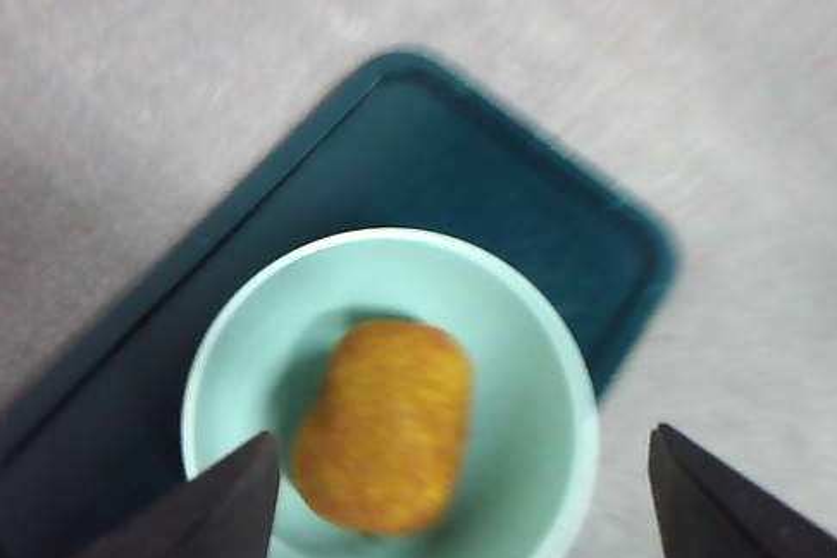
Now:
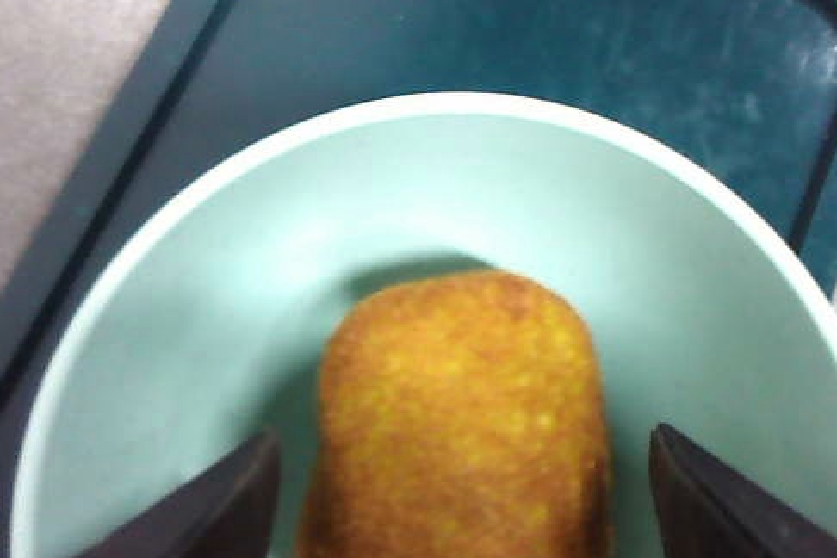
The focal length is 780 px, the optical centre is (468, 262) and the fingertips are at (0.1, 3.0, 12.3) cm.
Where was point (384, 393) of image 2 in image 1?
[366, 365]
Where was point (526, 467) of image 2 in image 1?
[426, 415]
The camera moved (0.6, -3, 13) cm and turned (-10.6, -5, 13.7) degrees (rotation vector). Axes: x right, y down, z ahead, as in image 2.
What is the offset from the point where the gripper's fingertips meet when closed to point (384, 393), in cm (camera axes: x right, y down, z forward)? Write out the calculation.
Same point in image 1: (366, 365)
Lens distortion: small
With the camera's turn undone = (366, 365) rotated by (10.6, 5, -13.7) degrees = (445, 234)
Parallax in y = 234 - 393 = -159 px
Pixels from centre = 234 - 262 = -28 px
Depth = (focal length * move down - pixels from centre * move ahead) / parallax = (780 * (-3) - (-28) * 13) / (-159) = (-2340 - (-364)) / (-159) = -1976 / (-159) = 12.4 cm
Right of the camera = (x - centre x) * depth / focal length = (384 - 468) * 12.4 / 780 = -1.3 cm
Down from the camera = (y - centre y) * depth / focal length = (393 - 262) * 12.4 / 780 = 2.1 cm
From the fingertips = (right, down, depth) - fingertips = (-1.3, 2.1, 12.4) - (0.1, 3.0, 12.3) = (-1.4, -0.9, 0.1) cm
Would closing now pinch that exact spot? yes
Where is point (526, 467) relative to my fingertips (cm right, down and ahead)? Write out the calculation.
Same point in image 1: (426, 415)
Lens distortion: small
With the camera's turn undone = (426, 415) rotated by (10.6, 5, -13.7) degrees = (514, 267)
Parallax in y = 267 - 467 = -200 px
Pixels from centre = 267 - 262 = 5 px
Depth = (focal length * move down - pixels from centre * move ahead) / parallax = (780 * (-3) - 5 * 13) / (-200) = (-2340 - 65) / (-200) = -2405 / (-200) = 12.0 cm
Right of the camera = (x - centre x) * depth / focal length = (526 - 468) * 12.0 / 780 = 0.9 cm
Down from the camera = (y - centre y) * depth / focal length = (467 - 262) * 12.0 / 780 = 3.2 cm
From the fingertips = (right, down, depth) - fingertips = (0.9, 3.2, 12.0) - (0.1, 3.0, 12.3) = (0.8, 0.2, -0.3) cm
Would closing now pinch that exact spot? yes
